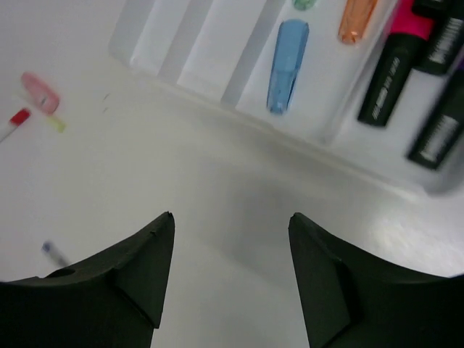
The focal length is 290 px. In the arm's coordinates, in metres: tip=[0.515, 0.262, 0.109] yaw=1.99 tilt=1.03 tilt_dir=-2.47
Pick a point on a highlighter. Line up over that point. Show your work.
Highlighter: at (409, 32)
Where the gripper would land: (285, 215)
Gap right in the image ≈ 0.107 m
Gap up in the image ≈ 0.141 m
Image right, in the arm's axes = (cos(yaw), sin(yaw)) = (cos(1.99), sin(1.99)) = (-0.407, 0.913)
Image up, in the arm's axes = (-sin(yaw), cos(yaw)) = (-0.913, -0.407)
Move = gap right × image right + gap up × image up = 0.107 × (-0.407, 0.913) + 0.141 × (-0.913, -0.407) = (-0.172, 0.040) m
Goal = tip + move = (0.515, 0.262) + (-0.172, 0.040) = (0.343, 0.302) m
Length of the move = √((-0.172)² + 0.040²) = 0.177 m
Lined up already (within 0.02 m)? 0.177 ≥ 0.02, so no
